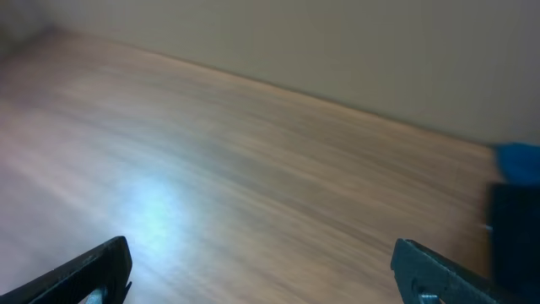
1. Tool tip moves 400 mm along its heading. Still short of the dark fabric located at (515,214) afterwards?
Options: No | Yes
No
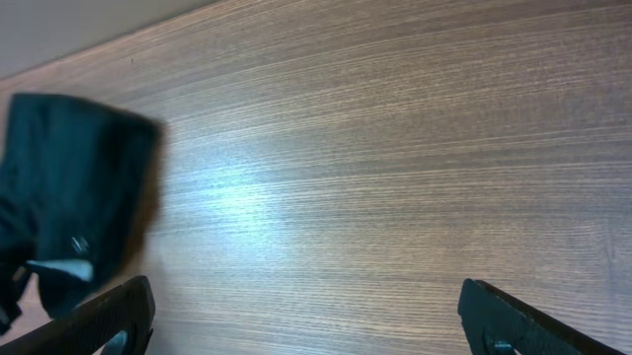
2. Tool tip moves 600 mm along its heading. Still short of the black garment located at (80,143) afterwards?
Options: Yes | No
No
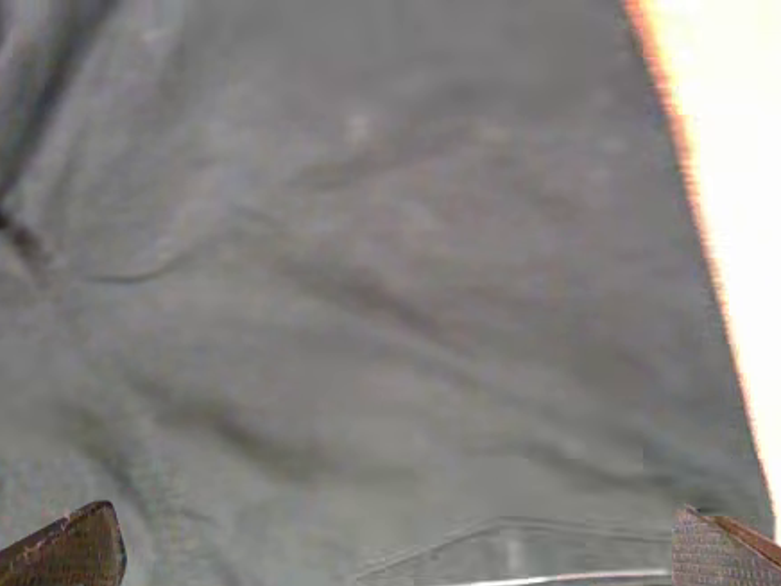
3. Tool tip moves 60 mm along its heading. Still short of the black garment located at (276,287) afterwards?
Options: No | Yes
Yes
